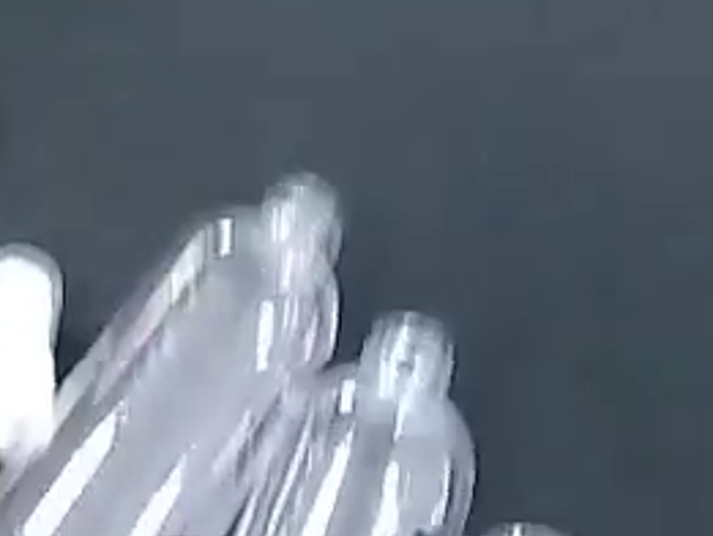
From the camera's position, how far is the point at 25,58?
29.5cm

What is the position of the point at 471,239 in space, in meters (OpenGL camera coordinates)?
(0.026, 0.006, -0.278)

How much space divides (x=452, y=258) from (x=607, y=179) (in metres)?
0.04

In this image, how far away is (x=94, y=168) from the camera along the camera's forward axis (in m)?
0.28

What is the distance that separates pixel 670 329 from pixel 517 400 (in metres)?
0.04

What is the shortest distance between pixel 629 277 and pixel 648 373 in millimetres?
23

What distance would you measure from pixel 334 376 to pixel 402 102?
0.239 feet

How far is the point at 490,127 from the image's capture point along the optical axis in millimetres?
294

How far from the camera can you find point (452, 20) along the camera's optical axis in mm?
309

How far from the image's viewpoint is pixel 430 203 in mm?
282

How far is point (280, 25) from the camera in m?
0.30

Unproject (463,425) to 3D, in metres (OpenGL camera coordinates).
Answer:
(0.022, -0.033, -0.257)

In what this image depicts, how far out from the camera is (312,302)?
10.39 inches

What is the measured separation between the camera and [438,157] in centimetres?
28.9

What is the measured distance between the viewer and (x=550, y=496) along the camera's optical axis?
250mm

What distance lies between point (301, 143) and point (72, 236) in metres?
0.06

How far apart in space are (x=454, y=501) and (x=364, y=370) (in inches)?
1.31

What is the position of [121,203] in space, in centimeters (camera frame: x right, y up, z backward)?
(-5.3, 1.4, -27.7)
